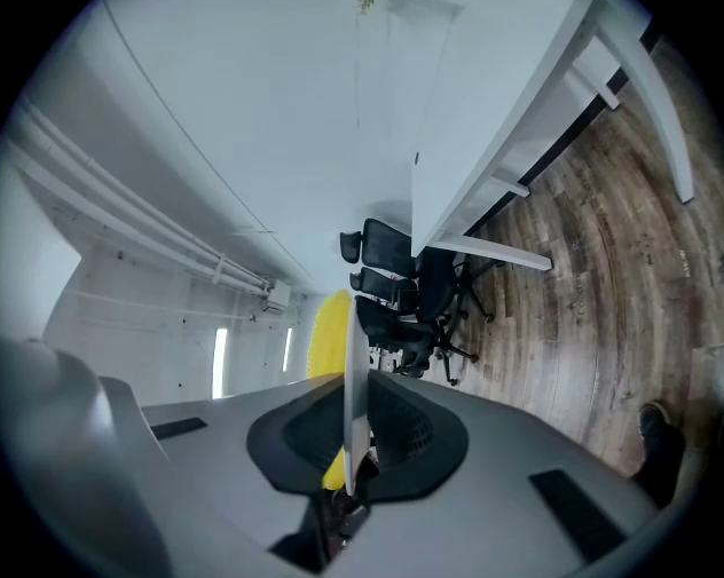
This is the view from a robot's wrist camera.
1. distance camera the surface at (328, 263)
I'd say 2.91 m.
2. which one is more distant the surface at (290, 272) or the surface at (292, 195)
The surface at (290, 272) is the farther one.
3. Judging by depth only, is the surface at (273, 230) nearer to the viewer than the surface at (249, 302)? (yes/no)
yes
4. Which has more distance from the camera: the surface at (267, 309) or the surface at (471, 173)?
It would be the surface at (267, 309).
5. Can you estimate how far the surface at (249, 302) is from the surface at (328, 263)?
About 2.26 m apart.
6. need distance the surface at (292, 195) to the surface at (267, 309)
They're about 3.12 m apart.
